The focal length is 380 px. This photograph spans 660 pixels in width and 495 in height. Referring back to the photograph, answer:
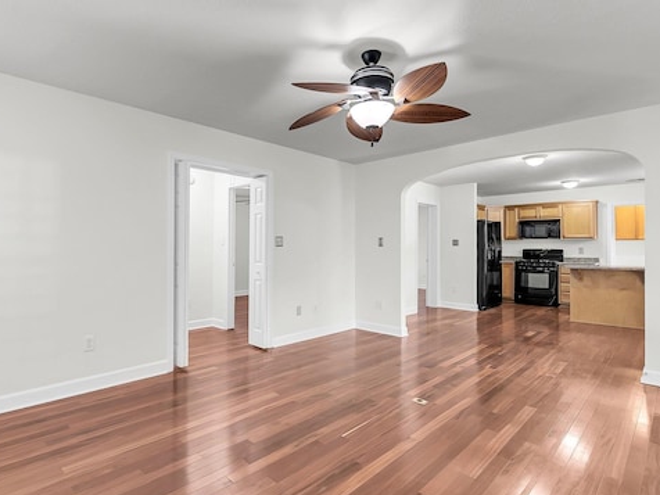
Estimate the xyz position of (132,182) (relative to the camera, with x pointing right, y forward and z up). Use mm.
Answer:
(-1840, 3379, 603)

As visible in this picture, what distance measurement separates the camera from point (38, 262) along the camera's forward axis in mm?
2803

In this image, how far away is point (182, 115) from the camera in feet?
11.9

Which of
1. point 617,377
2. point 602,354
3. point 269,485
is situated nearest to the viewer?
point 269,485

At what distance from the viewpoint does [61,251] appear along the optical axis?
293 cm

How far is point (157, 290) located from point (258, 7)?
8.62 feet

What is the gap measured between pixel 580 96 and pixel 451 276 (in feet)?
16.3

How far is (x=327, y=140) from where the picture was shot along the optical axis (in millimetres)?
4557

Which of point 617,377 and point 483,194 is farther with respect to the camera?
point 483,194

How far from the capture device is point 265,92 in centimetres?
311

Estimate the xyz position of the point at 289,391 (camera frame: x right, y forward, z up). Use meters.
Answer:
(-0.37, 3.27, -1.25)

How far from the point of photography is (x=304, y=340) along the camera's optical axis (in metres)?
5.03

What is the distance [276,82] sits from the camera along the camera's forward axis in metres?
2.94

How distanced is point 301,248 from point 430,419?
2777 millimetres

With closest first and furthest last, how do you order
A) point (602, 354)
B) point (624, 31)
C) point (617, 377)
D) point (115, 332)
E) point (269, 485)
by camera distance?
1. point (269, 485)
2. point (624, 31)
3. point (115, 332)
4. point (617, 377)
5. point (602, 354)

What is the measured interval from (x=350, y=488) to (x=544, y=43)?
2.84 m

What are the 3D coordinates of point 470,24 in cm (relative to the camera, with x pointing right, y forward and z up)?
(78, 226, 126)

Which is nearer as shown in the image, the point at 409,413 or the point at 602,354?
the point at 409,413

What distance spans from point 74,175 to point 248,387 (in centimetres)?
235

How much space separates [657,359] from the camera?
12.4 feet

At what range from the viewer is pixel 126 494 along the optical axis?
1.82m

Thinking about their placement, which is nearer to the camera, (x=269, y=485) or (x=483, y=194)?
(x=269, y=485)

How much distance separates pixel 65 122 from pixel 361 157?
3.57 metres
